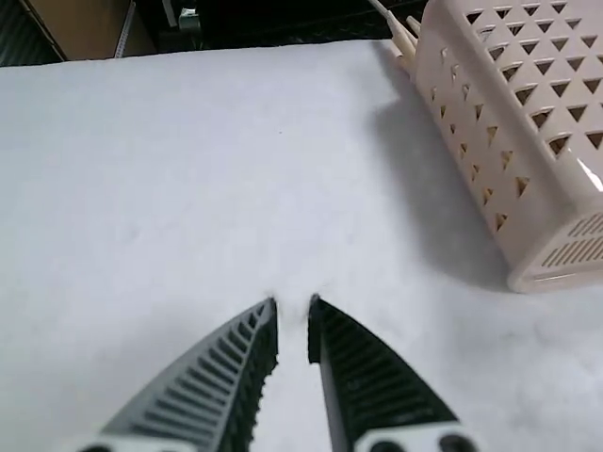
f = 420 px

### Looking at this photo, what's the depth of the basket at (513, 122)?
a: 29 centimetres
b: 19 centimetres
b: 19 centimetres

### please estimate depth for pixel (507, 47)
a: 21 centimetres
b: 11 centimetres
a: 21 centimetres

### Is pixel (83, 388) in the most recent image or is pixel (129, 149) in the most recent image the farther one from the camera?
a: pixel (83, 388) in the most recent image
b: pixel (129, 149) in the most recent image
b: pixel (129, 149) in the most recent image

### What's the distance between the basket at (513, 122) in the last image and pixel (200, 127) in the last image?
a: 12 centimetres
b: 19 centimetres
b: 19 centimetres

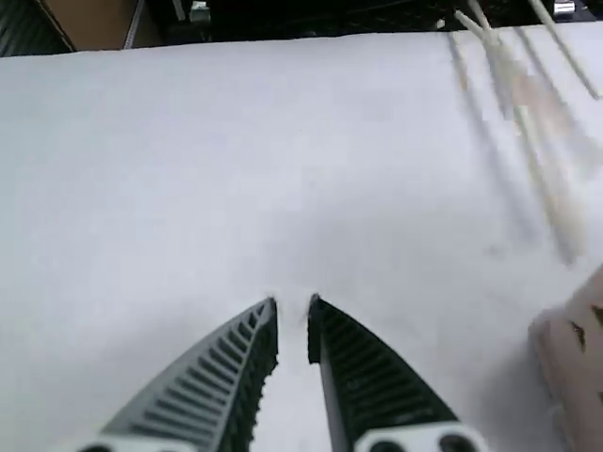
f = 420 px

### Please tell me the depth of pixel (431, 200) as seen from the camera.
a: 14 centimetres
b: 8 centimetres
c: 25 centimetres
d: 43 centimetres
c: 25 centimetres

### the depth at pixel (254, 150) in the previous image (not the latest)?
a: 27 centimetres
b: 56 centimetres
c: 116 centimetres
a: 27 centimetres

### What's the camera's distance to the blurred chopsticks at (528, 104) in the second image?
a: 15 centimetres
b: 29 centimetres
b: 29 centimetres

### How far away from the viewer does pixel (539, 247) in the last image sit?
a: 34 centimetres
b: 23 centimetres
b: 23 centimetres

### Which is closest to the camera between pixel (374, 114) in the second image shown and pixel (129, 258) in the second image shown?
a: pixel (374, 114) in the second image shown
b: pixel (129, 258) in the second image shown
b: pixel (129, 258) in the second image shown

